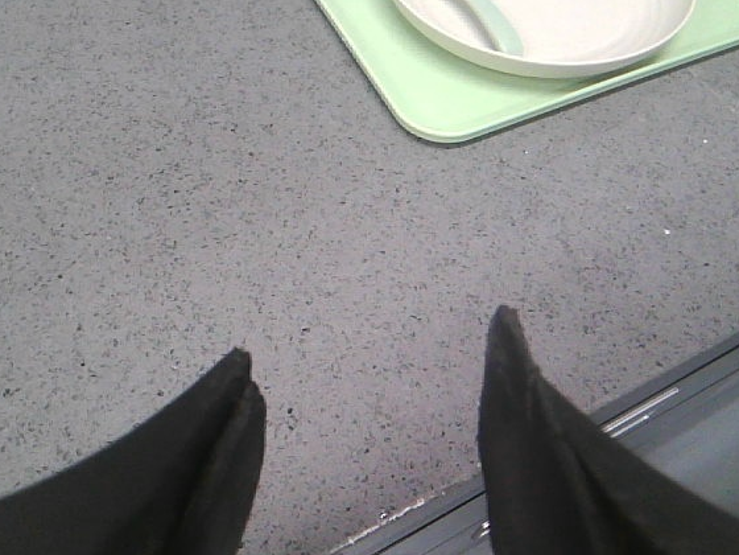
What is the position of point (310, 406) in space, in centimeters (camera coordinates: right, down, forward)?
(-2.7, 6.0, 30.6)

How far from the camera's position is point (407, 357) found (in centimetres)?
32.0

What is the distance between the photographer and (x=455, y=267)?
1.138 feet

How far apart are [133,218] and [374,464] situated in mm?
186

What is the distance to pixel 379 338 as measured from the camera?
1.064 ft

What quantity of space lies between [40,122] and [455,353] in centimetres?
28.0

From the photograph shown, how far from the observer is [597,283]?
0.34 metres

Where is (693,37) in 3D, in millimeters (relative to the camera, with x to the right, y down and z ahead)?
(228, -168, 447)

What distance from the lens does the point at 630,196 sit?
0.38 m

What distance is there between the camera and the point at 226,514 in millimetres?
100

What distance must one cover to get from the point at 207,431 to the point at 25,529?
2.9cm

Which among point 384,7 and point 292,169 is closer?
point 292,169

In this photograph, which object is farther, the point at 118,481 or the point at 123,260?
the point at 123,260

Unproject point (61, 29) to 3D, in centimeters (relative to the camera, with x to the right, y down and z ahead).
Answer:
(-20.4, -16.4, 43.3)

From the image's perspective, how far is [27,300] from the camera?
1.080 feet

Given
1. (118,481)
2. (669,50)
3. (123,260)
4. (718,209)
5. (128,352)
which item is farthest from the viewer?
(669,50)

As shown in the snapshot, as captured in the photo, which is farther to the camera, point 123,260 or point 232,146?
point 232,146

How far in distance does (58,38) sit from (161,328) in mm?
233

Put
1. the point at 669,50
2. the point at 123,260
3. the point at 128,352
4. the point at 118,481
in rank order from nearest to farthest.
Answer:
1. the point at 118,481
2. the point at 128,352
3. the point at 123,260
4. the point at 669,50

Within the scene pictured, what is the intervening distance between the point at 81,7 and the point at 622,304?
400mm

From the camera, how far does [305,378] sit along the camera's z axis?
313 millimetres

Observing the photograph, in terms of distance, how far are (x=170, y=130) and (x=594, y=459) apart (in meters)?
0.36

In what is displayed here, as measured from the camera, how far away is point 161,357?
0.32 m
